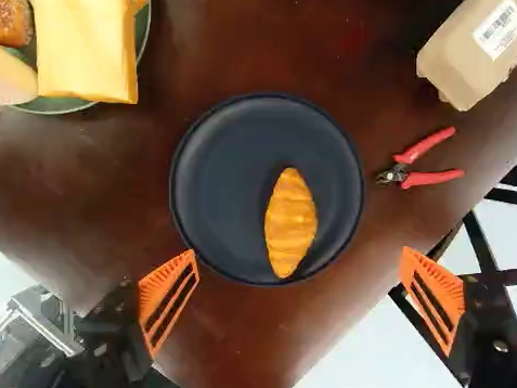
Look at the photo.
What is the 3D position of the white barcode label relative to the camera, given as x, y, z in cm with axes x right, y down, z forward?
[22.5, -19.5, 28.1]
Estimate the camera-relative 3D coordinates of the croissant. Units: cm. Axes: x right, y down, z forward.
[-0.9, 2.4, 32.2]
